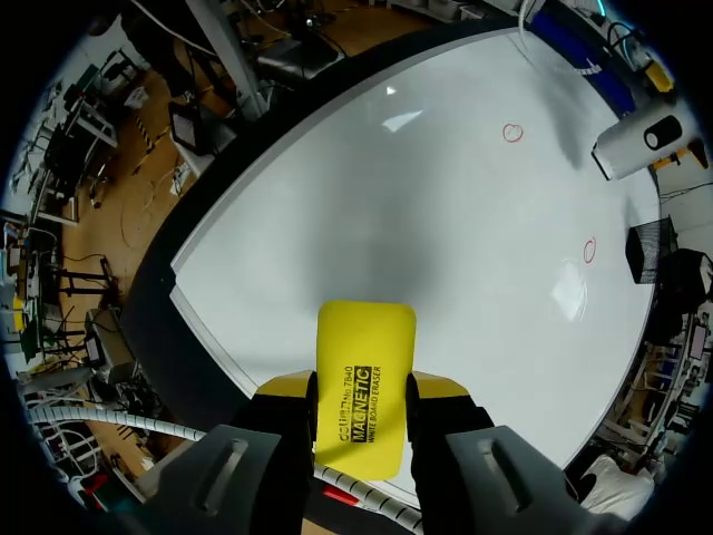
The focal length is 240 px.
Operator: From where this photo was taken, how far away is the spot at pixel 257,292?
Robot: The camera is 179 mm from the spot at pixel 257,292.
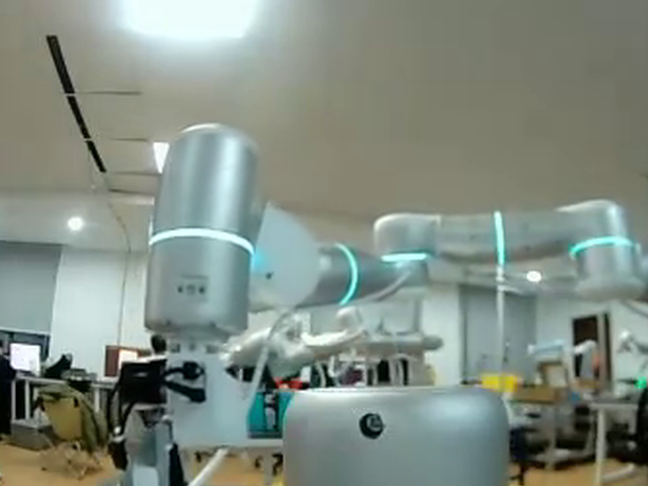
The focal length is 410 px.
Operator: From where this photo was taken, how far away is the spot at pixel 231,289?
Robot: The camera is 340 mm from the spot at pixel 231,289.
